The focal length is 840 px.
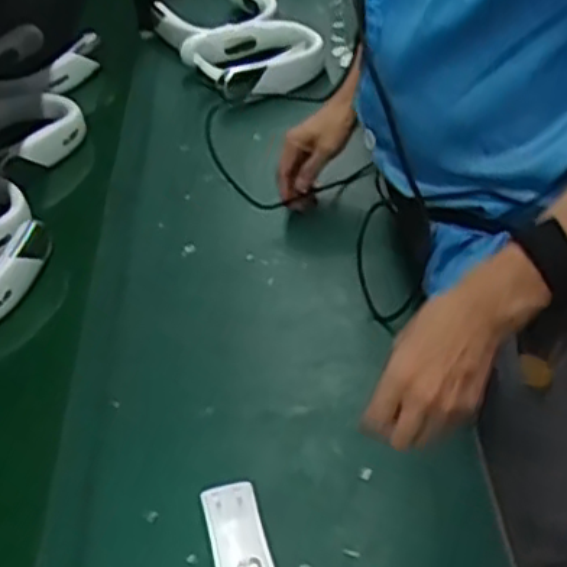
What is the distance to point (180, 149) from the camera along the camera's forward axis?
1265 millimetres

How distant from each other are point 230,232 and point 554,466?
0.472m

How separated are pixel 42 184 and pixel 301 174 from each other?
0.414 m

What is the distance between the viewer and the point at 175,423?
2.698 ft

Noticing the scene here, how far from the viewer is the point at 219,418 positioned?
0.814 m

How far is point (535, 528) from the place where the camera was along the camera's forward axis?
862mm

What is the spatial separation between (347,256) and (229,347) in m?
0.179

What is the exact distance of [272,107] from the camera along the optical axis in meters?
1.321

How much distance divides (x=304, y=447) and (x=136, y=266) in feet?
1.273

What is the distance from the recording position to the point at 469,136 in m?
0.762

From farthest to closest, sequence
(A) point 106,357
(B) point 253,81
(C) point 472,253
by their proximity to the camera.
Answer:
(B) point 253,81
(A) point 106,357
(C) point 472,253

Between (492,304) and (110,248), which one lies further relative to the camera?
(110,248)

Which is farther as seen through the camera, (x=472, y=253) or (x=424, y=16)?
(x=472, y=253)

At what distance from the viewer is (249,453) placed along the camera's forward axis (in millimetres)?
776

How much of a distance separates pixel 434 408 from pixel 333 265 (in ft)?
1.308

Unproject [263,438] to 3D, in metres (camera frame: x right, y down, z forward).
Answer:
(-0.019, 0.147, 0.789)

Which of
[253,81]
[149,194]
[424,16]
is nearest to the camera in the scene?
[424,16]

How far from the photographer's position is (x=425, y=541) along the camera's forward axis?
2.209 feet

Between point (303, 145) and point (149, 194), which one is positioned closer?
point (303, 145)

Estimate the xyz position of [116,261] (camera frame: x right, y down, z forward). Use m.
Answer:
(-0.208, -0.027, 1.073)

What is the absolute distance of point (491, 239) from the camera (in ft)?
2.612

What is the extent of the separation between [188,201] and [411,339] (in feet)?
1.991

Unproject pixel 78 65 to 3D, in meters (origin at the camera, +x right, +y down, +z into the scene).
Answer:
(-0.344, -0.364, 1.490)
